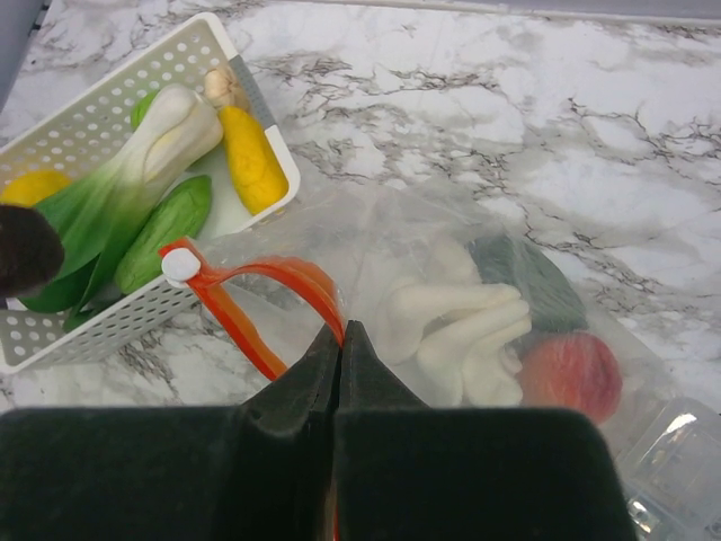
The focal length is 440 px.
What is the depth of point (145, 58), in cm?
39.8
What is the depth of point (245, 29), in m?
0.480
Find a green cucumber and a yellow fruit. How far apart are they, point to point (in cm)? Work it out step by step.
Green cucumber: pixel (181, 213), depth ~ 39.8 cm
Yellow fruit: pixel (34, 186), depth ~ 41.3 cm
Difference across the image ~ 15.0 cm
Depth difference = 41.3 - 39.8 = 1.5 cm
Distance = sqrt(difference across the image**2 + depth difference**2) = sqrt(15.0**2 + 1.5**2) = 15.1 cm
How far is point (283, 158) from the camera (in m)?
0.333
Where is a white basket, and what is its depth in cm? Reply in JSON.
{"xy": [79, 138], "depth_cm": 43.4}
